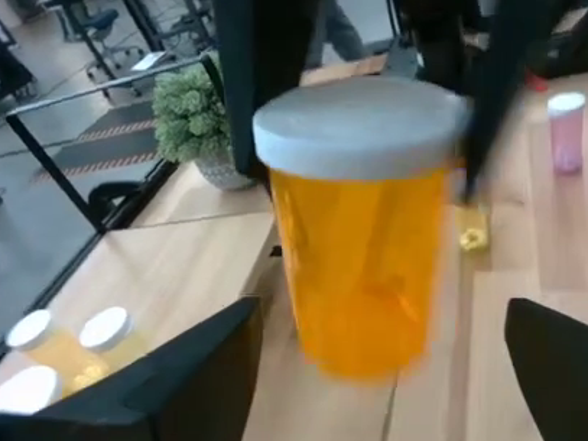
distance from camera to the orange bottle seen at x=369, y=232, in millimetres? Close to 89mm.
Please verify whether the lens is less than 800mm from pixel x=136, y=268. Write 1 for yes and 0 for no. 1
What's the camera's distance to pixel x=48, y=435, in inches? The depth is 1.7in.
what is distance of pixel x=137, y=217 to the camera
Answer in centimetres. It's about 58.7cm away.
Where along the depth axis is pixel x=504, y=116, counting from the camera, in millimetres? I'd estimate 84mm.
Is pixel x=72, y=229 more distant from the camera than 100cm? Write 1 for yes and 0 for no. 1
